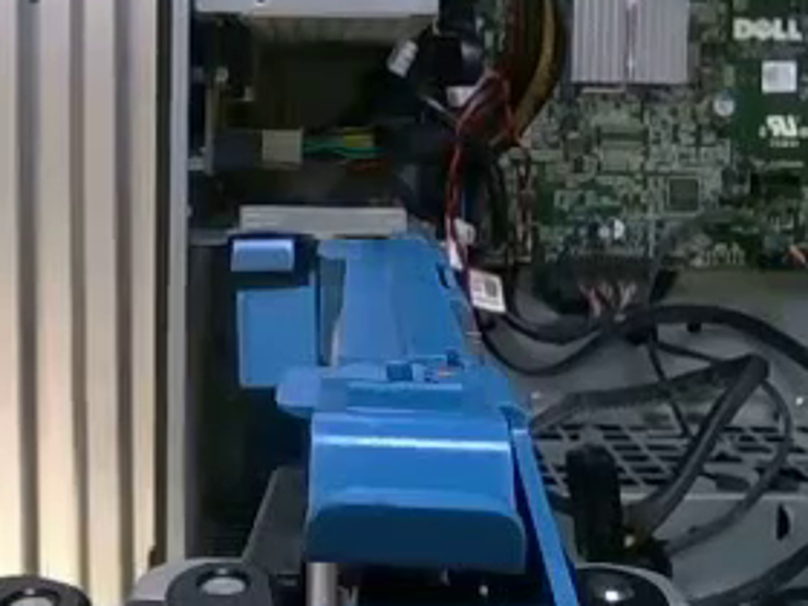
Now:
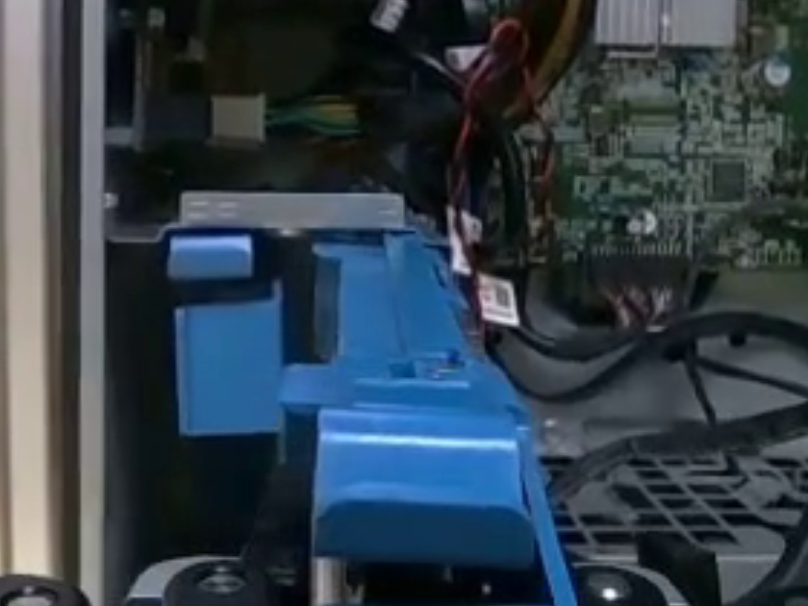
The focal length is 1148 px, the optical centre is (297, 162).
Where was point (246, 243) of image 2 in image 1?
[289, 245]
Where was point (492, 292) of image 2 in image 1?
[481, 284]
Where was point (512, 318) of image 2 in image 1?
[499, 306]
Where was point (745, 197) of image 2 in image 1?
[699, 208]
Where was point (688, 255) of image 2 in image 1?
[650, 256]
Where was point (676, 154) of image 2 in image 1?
[640, 172]
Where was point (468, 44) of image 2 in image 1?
[464, 84]
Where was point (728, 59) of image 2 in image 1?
[684, 93]
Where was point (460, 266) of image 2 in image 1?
[455, 264]
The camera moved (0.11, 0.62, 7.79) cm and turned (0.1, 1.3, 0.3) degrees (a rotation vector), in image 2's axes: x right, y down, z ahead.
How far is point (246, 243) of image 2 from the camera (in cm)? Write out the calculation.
In image 1: (289, 245)
Lens distortion: small
Without the rotation = (289, 245) rotated by (-0.1, -1.3, -0.3) degrees = (263, 247)
Disparity in x = 263 - 246 = 17 px
Pixels from centre = 263 - 297 = -34 px
Depth = (focal length * move right - pixels from centre * move ahead) / disparity = (1148 * 0.11 - (-34) * 7.79) / 17 = (126.28 - (-264.86)) / 17 = 391.14 / 17 = 23.0 cm
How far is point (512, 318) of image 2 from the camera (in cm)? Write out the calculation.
In image 1: (499, 306)
Lens distortion: small
Without the rotation = (499, 306) rotated by (-0.1, -1.3, -0.3) degrees = (473, 307)
Disparity in x = 473 - 512 = -39 px
Pixels from centre = 473 - 297 = 176 px
Depth = (focal length * move right - pixels from centre * move ahead) / disparity = (1148 * 0.11 - 176 * 7.79) / (-39) = (126.28 - 1371.04) / (-39) = -1244.76 / (-39) = 31.9 cm
